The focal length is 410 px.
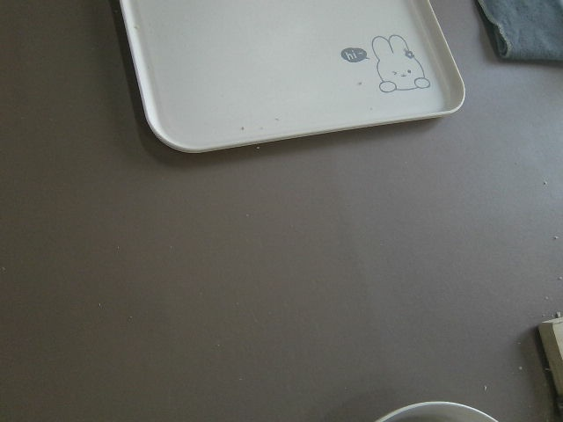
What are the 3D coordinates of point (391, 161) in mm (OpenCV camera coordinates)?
(100, -48, 374)

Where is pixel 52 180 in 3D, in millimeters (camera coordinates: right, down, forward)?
(-161, -23, 287)

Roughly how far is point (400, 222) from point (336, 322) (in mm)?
106

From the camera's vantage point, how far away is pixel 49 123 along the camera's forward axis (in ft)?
0.98

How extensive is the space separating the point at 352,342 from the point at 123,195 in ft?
0.67

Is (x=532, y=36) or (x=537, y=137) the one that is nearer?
(x=537, y=137)

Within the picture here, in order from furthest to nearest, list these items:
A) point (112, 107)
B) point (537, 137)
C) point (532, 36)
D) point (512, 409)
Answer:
point (532, 36), point (537, 137), point (512, 409), point (112, 107)

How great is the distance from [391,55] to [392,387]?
1.007 ft

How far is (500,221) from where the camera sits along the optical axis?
390 mm

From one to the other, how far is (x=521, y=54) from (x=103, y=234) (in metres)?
0.47

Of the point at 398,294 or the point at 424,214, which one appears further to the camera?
the point at 424,214

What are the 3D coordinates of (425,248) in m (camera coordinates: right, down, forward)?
(0.125, 0.031, 0.357)

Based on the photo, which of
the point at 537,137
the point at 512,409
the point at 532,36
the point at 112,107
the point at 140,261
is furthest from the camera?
the point at 532,36

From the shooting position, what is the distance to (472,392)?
0.33 m

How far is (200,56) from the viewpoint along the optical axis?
1.141 ft

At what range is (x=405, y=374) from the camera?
1.046 feet

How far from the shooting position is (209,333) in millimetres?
287

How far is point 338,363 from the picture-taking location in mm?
307

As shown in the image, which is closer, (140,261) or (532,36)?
(140,261)

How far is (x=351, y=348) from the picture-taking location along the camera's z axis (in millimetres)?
313

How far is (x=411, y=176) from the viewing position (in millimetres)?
375

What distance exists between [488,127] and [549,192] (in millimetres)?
91

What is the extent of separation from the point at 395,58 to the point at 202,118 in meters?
0.21
